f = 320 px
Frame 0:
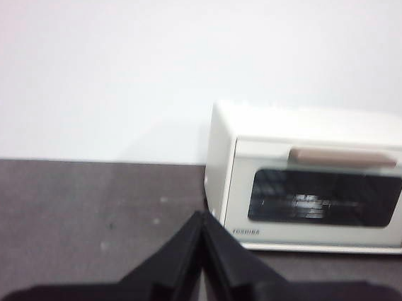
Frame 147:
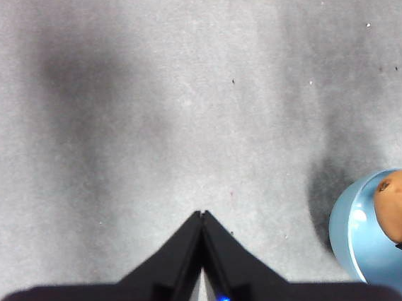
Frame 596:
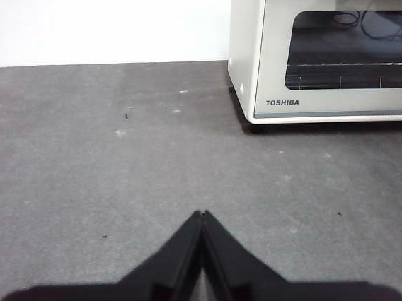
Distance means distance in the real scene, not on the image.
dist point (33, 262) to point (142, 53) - 530 millimetres
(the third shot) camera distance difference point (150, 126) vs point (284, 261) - 195 millimetres
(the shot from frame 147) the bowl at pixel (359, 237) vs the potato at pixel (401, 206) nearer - the potato
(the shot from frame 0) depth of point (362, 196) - 470 millimetres
